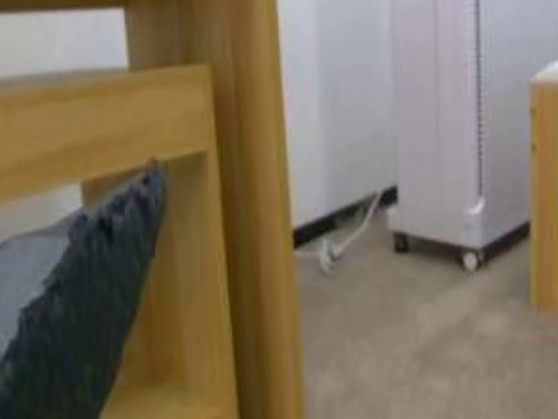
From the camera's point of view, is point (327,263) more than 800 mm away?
Yes.
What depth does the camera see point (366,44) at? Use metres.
2.145 m.
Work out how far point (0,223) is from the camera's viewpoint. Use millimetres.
1301 mm.
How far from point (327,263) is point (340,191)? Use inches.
15.6 in.
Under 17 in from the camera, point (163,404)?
No.
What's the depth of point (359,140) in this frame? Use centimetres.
215.4 cm.
